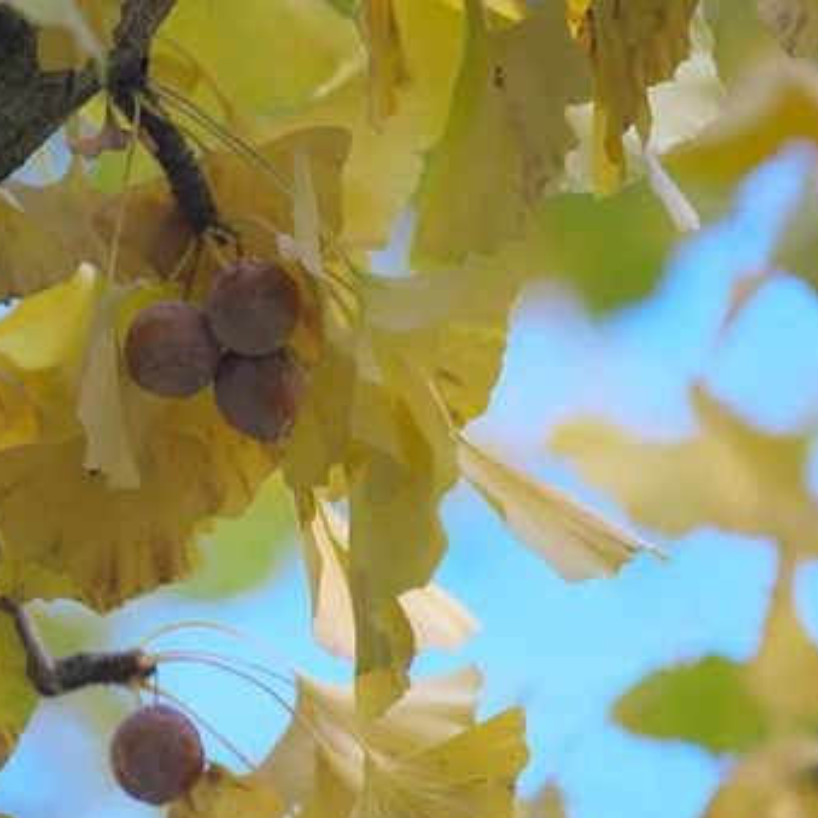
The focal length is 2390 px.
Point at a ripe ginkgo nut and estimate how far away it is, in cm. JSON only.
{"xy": [158, 754], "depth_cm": 58.0}
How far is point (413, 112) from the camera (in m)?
0.572
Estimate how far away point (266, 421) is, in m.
0.516
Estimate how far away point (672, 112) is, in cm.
58.6
